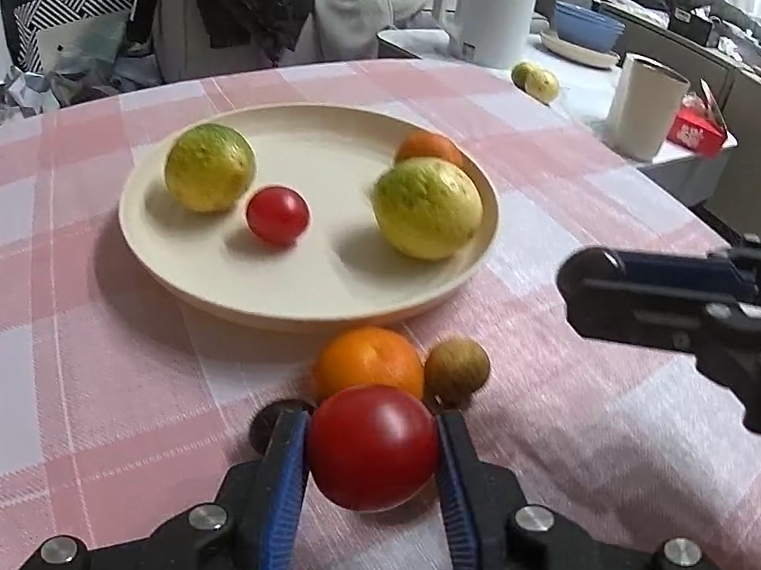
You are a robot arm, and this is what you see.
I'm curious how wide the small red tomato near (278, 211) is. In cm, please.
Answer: approx. 3.2 cm
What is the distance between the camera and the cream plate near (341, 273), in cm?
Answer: approx. 24.5 cm
